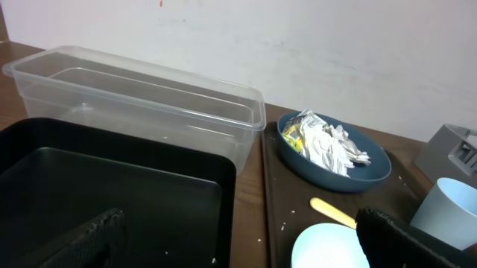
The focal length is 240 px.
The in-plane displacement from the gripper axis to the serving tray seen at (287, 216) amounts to 6.2 centimetres to the right and 16.4 centimetres down.
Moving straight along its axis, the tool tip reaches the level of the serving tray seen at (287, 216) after 16.8 centimetres.
